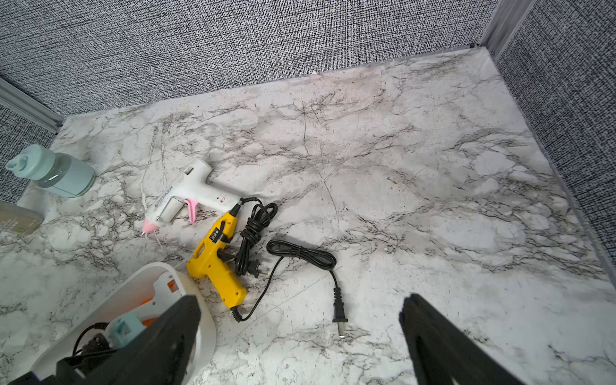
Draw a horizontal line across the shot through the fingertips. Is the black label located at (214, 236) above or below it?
Above
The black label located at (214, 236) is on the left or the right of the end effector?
Left
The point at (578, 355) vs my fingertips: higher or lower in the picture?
Lower
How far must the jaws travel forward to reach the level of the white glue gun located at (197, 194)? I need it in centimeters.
Roughly 28.9 centimeters
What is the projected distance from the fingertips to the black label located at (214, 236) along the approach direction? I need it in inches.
Roughly 8.8 inches
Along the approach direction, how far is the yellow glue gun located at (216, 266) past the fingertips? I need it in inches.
Roughly 7.5 inches
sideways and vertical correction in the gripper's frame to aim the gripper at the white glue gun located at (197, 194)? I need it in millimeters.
Left: 195 millimeters, down: 104 millimeters
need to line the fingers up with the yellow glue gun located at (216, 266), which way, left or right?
Left
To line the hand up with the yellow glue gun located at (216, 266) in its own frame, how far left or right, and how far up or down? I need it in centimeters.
Left: 13.6 centimeters, down: 17.1 centimeters
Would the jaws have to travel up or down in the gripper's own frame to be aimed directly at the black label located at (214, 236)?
Down
